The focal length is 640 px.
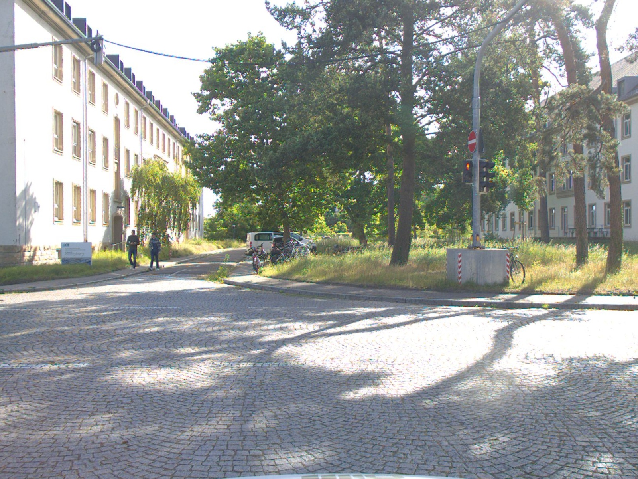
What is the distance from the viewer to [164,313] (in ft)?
42.1

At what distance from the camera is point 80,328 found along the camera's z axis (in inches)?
422

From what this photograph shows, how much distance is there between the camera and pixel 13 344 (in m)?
9.27

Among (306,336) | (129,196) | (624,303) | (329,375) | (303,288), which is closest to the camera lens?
(329,375)

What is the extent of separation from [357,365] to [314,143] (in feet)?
47.1

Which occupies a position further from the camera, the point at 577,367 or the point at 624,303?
the point at 624,303

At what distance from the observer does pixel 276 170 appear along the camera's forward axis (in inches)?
821

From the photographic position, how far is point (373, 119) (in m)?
23.8

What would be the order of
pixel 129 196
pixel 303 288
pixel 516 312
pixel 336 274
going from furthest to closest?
pixel 129 196 → pixel 336 274 → pixel 303 288 → pixel 516 312

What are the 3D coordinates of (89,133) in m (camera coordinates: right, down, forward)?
(-13.78, -6.03, 38.53)

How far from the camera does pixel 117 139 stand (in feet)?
150

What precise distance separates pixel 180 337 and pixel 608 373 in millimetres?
5861

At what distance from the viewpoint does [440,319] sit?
1146 centimetres

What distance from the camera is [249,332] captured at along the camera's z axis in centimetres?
1019

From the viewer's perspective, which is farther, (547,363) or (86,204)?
(86,204)

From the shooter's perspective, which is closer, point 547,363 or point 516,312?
point 547,363

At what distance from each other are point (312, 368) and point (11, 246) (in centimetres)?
2465

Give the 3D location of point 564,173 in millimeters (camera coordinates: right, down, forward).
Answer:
(7449, -1891, 19517)

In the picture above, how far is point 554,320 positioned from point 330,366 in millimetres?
5506

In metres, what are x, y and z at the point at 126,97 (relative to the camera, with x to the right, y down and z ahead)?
(-14.35, -10.07, 47.90)

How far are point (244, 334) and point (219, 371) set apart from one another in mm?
2486

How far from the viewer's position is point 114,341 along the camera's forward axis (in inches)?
375

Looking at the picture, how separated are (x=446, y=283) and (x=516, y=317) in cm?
603
